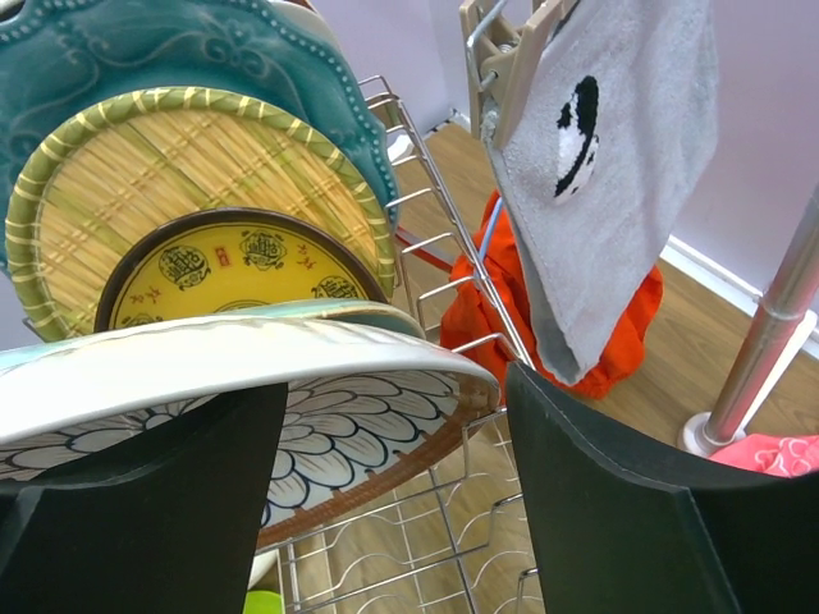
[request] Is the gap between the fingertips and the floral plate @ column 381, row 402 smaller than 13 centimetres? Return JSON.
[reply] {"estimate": true}
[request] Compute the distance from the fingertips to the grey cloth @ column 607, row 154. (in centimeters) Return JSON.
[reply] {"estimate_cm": 21.5}
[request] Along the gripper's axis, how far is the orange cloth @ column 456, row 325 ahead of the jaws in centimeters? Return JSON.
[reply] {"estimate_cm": 17.8}
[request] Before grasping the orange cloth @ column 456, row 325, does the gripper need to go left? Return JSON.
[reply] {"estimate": false}
